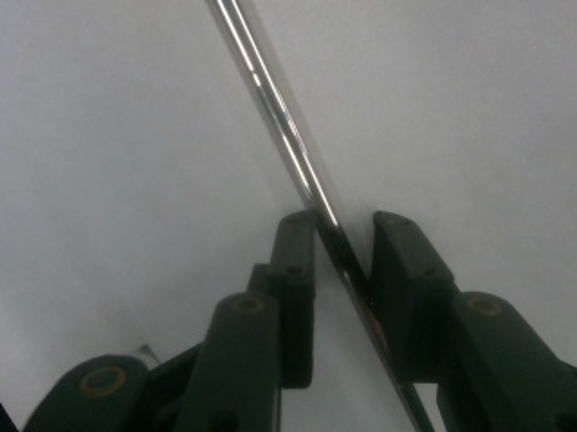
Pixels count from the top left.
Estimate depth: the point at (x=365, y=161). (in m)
Its depth is about 0.107 metres.
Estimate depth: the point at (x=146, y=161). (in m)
Its depth is about 0.108 metres.
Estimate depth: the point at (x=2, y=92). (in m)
Its depth is about 0.106 metres.
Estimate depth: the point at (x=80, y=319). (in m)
Its depth is about 0.115 metres.
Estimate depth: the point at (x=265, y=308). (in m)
Its depth is about 0.067 metres.
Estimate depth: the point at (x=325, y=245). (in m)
Its depth is about 0.110 metres.
